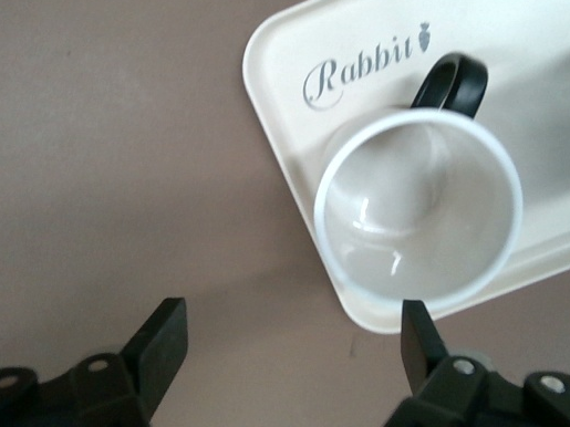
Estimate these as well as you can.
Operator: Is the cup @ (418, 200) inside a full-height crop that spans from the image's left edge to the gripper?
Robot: no
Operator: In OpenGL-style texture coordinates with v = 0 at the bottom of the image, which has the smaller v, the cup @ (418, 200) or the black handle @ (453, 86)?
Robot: the cup
